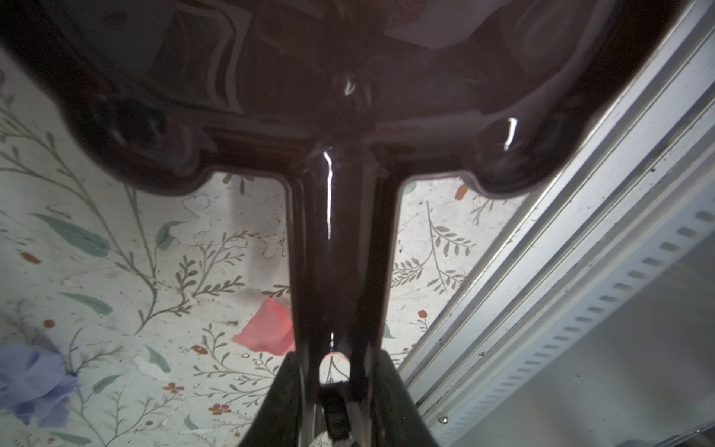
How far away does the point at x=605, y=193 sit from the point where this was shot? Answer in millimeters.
136 millimeters
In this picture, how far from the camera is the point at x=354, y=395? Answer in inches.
3.1 inches
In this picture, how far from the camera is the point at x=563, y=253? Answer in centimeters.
15.8 centimeters
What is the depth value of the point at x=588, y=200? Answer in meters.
0.137 meters
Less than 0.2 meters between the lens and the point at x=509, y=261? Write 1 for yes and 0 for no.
1
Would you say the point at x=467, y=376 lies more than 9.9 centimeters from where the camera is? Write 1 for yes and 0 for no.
1
